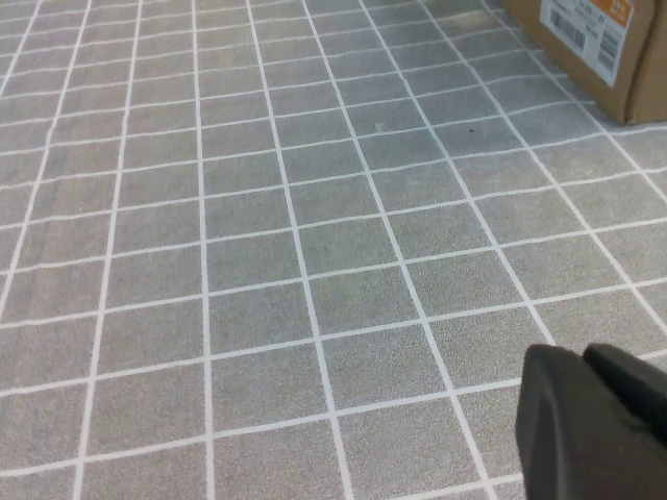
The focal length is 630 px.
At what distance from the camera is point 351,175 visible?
1.250 feet

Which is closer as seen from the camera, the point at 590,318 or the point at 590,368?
the point at 590,368

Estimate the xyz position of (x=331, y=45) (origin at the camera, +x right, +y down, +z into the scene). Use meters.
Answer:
(0.002, -0.176, 0.511)

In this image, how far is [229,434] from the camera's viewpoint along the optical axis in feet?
0.849

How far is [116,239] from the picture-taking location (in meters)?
0.356

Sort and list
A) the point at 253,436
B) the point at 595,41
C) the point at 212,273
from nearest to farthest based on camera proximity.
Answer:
the point at 253,436, the point at 212,273, the point at 595,41

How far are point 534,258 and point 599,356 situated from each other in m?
0.220

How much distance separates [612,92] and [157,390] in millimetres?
313

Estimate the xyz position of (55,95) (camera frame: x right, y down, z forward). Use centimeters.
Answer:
(-20.9, -12.9, 48.7)

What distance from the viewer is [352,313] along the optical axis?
0.301 m

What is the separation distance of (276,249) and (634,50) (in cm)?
22.9

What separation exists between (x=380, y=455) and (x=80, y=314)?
0.549 feet

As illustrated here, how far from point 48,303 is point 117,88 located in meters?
0.226

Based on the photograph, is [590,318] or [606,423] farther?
[590,318]

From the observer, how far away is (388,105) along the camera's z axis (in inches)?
17.15

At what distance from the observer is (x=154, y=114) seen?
1.490 ft

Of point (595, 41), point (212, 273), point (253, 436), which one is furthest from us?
point (595, 41)

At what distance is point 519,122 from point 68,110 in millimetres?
319

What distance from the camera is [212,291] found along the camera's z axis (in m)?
0.320

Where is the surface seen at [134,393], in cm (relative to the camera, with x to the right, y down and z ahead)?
(-8.5, 5.7, 27.8)

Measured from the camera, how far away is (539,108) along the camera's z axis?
0.417 meters

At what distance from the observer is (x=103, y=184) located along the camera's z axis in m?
0.396

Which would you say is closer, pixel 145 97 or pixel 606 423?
pixel 606 423
